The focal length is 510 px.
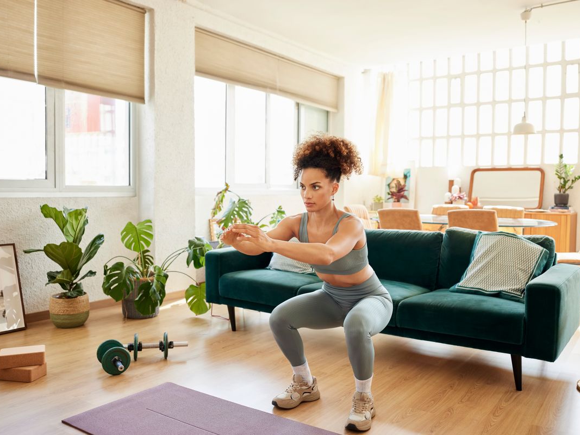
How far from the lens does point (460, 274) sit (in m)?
3.38

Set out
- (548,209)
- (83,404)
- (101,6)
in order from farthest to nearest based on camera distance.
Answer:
(548,209)
(101,6)
(83,404)

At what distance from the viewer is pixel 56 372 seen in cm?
293

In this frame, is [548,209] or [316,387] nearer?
[316,387]

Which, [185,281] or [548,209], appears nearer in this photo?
[185,281]

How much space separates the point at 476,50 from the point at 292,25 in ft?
8.44

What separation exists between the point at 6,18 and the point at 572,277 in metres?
4.15

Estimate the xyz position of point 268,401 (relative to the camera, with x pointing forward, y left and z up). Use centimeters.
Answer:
(252, 11, -91)

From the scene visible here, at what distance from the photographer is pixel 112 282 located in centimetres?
393

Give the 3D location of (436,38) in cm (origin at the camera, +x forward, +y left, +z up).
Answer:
(610, -177, 216)

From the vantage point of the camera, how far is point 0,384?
277cm

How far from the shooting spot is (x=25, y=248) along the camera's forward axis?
4.02 metres

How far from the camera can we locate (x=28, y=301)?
13.3 ft

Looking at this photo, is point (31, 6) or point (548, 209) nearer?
point (31, 6)

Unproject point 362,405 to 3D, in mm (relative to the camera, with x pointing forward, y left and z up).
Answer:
(2224, -321, -829)

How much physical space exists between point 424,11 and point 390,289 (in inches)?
129

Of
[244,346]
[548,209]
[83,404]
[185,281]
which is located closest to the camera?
[83,404]

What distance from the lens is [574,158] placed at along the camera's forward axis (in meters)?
6.41

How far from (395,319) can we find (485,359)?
2.28 ft

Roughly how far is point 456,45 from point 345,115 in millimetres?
1775

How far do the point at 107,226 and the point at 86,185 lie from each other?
0.41 m

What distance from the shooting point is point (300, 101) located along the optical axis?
6624mm

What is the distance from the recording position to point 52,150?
424cm
